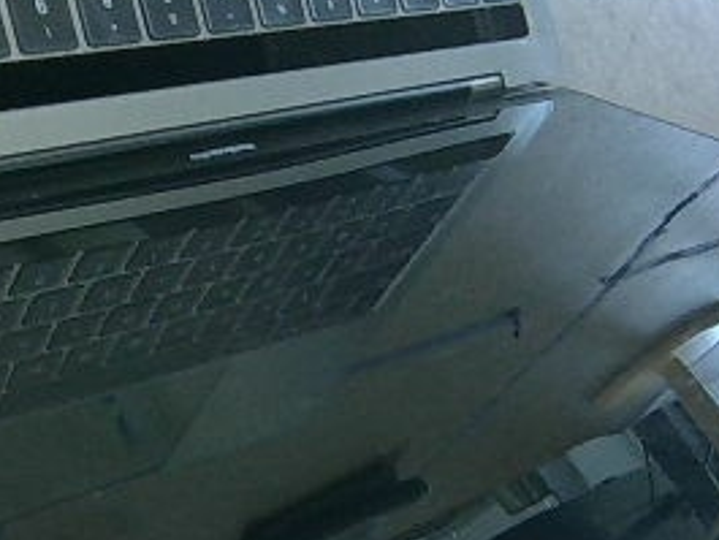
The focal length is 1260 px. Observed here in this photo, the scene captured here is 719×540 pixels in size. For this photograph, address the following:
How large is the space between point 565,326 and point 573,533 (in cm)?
6.7

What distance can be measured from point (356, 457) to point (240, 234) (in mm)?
94

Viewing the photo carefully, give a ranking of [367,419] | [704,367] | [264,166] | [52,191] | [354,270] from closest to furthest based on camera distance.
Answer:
1. [367,419]
2. [704,367]
3. [354,270]
4. [52,191]
5. [264,166]

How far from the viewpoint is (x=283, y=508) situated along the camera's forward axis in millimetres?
186

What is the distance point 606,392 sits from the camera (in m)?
0.223

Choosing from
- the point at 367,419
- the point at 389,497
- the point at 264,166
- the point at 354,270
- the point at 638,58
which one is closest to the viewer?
the point at 389,497

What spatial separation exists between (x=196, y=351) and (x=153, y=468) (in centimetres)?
3.8

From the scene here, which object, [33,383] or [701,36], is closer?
[33,383]

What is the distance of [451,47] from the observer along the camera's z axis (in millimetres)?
400

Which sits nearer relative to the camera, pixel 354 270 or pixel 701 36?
pixel 354 270

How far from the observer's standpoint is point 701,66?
0.514m

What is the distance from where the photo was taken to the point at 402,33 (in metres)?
0.387

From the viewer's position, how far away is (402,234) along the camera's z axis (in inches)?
11.26

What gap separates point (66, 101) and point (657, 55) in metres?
0.267

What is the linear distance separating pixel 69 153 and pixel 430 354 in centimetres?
12.0

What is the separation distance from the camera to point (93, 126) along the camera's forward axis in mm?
310

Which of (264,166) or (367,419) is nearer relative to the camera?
(367,419)

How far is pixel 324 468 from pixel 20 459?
0.156 ft

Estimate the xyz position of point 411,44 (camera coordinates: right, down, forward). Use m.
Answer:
(0.015, -0.068, 0.388)

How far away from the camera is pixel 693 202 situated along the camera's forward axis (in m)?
0.309

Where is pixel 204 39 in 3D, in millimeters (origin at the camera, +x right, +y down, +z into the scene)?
(-41, -62, 337)

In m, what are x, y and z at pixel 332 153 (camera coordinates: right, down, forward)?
(-0.007, -0.031, 0.340)

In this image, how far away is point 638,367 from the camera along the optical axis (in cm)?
23.2
